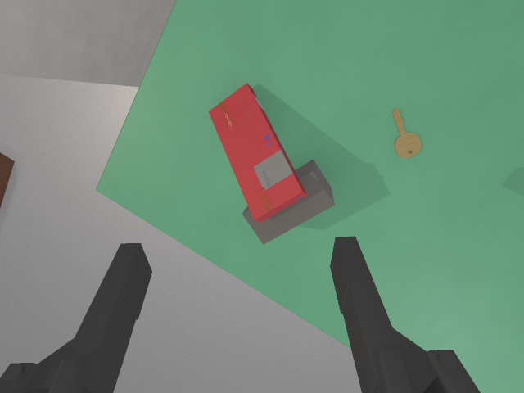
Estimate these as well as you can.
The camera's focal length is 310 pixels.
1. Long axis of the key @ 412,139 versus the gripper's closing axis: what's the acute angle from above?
Roughly 67°
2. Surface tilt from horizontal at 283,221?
Roughly 0°
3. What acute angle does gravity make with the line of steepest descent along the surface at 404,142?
Roughly 90°
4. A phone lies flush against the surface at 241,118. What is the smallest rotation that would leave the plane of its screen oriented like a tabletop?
Roughly 33°
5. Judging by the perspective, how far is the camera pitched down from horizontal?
Roughly 71°
